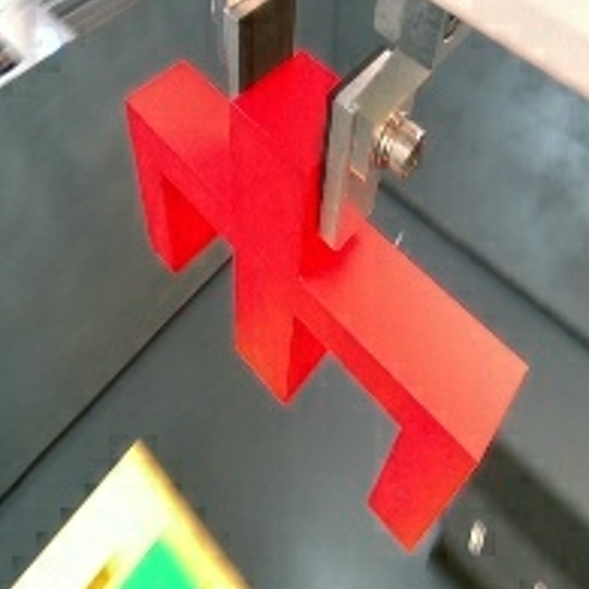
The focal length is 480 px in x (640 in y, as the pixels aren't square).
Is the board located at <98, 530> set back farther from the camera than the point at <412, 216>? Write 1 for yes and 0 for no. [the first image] 0
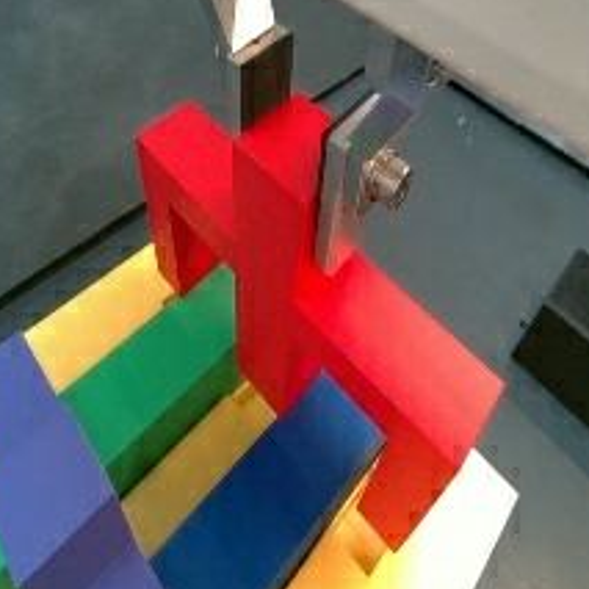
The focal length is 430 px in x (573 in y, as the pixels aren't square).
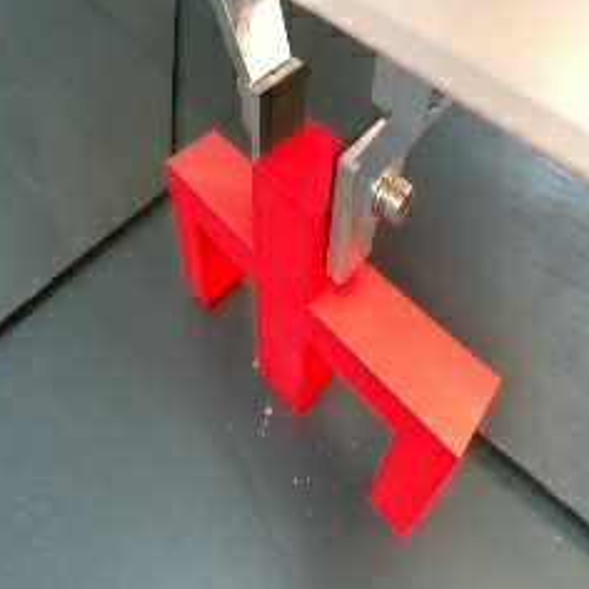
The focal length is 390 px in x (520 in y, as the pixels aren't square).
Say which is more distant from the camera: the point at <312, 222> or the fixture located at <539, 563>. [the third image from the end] The fixture located at <539, 563>.
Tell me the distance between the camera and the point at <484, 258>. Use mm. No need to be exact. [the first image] ~510 mm.
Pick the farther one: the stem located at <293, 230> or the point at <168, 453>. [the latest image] The point at <168, 453>.
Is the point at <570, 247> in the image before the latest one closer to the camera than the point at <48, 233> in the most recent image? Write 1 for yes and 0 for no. 0
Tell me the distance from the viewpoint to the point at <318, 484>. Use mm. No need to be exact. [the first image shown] ~400 mm.
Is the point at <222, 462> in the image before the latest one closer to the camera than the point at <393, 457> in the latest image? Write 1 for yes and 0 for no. 0
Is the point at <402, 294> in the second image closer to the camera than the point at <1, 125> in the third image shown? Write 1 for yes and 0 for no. 1
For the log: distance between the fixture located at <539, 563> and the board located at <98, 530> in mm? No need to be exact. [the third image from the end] ~326 mm.
